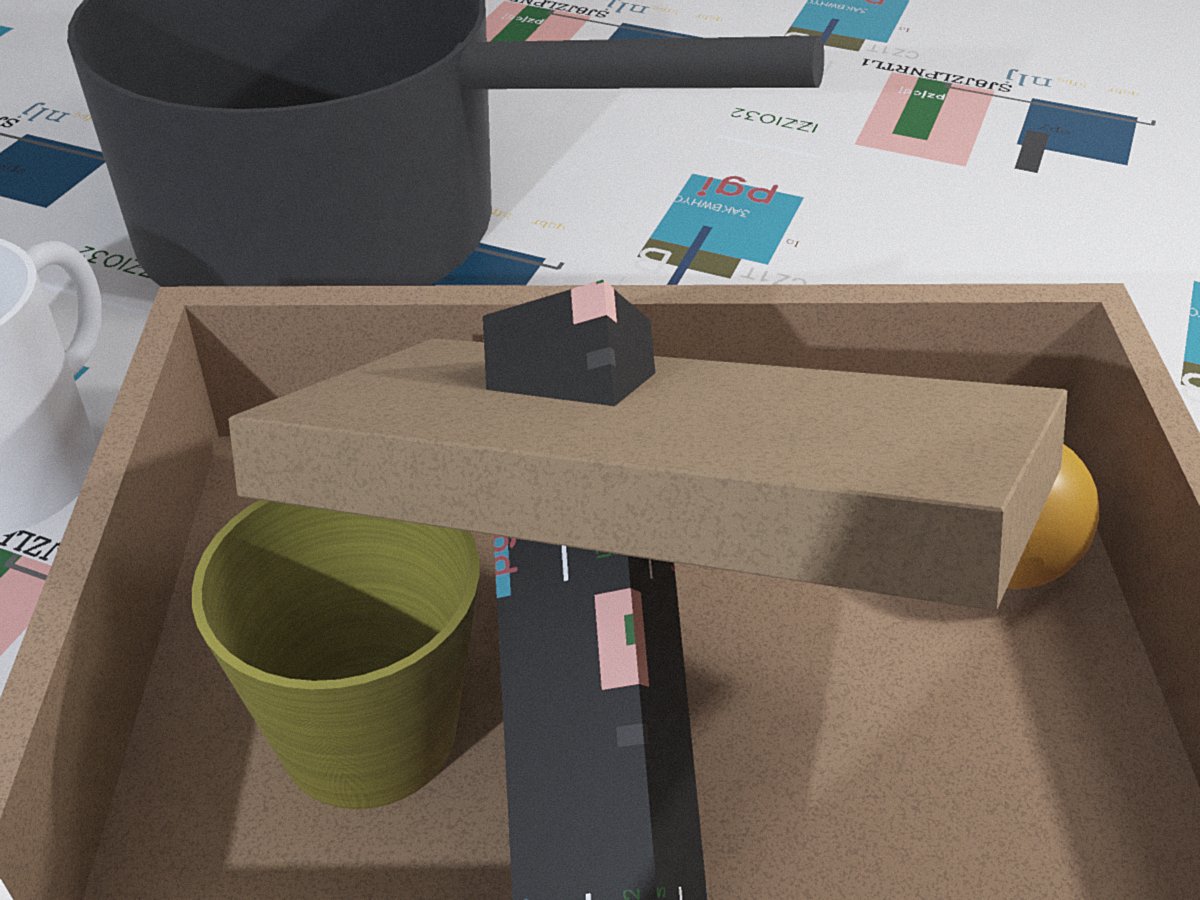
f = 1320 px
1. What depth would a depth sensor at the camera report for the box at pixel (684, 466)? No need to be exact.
~14 in
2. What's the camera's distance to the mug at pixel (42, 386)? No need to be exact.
~21 in
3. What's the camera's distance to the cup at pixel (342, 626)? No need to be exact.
~19 in
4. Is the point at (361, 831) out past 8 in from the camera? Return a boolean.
true
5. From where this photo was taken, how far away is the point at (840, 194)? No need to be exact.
~29 in
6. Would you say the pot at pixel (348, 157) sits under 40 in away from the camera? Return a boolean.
true
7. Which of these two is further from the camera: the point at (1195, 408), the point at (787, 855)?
the point at (1195, 408)
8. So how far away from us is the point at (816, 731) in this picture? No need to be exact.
~19 in
